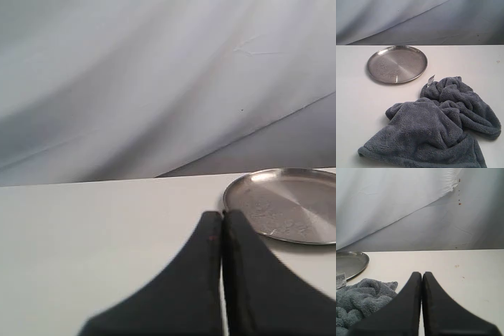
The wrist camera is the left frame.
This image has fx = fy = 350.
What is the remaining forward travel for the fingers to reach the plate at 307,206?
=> Around 29.2 centimetres.
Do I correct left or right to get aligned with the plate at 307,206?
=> Right.
